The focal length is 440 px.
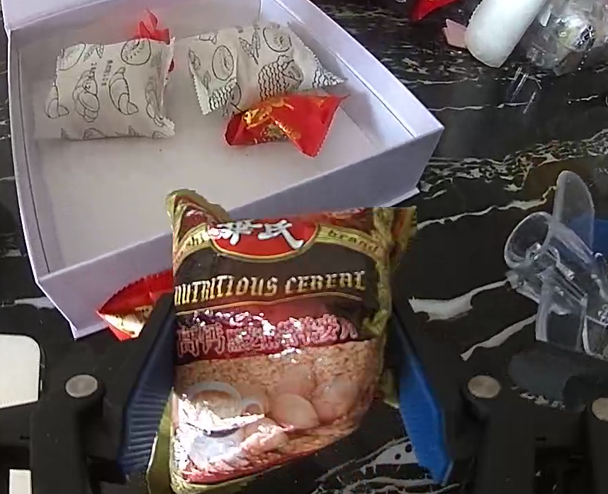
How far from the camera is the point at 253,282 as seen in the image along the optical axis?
0.10m

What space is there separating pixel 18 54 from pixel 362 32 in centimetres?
31.0

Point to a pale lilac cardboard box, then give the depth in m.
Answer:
(227, 185), 0.262 m

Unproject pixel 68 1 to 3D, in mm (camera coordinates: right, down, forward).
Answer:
(-178, -179, 253)

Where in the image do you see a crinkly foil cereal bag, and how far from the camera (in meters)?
(280, 341), 0.092 meters

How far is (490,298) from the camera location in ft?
0.82

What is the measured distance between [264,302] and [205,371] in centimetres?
2.3

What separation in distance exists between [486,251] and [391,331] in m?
0.19

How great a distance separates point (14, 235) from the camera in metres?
0.22

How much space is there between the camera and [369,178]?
0.755 ft

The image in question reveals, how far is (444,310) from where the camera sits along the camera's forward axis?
24.1cm

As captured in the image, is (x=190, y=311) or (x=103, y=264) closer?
(x=190, y=311)

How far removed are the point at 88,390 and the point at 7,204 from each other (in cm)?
22.4

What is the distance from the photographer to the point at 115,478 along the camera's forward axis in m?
0.07

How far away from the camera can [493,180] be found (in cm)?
30.0

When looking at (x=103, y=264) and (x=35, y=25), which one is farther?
(x=35, y=25)

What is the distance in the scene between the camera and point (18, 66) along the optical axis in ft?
0.80

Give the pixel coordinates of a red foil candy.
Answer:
(280, 119)

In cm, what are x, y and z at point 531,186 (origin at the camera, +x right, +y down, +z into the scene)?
(17.7, -4.2, 30.4)

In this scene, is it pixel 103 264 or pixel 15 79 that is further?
pixel 15 79
